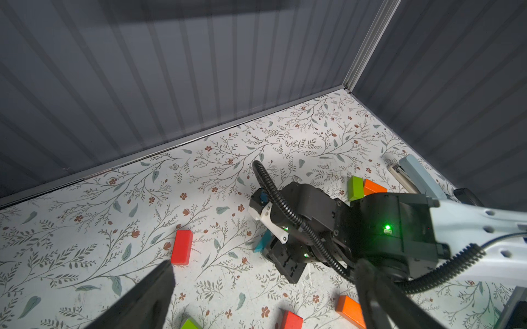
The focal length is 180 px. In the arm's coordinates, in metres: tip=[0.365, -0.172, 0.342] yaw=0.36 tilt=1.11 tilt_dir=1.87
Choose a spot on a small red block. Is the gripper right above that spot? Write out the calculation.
Small red block: at (180, 258)
Spot straight below the gripper: (244, 298)
Error right in the picture ≈ -0.129 m
Error up in the picture ≈ 0.058 m
Picture right, in the arm's axes = (cos(yaw), sin(yaw)) = (cos(0.36), sin(0.36)) = (0.936, 0.352)
Picture up, in the arm's axes = (-sin(yaw), cos(yaw)) = (-0.352, 0.936)
Move = error right × picture right + error up × picture up = -0.129 × (0.936, 0.352) + 0.058 × (-0.352, 0.936) = (-0.141, 0.009) m
Target = tip + move = (0.365, -0.172) + (-0.141, 0.009) = (0.224, -0.163) m
Distance to move = √((-0.141)² + 0.009²) = 0.141 m
Lined up (within 0.02 m)? 0.141 ≥ 0.02, so no
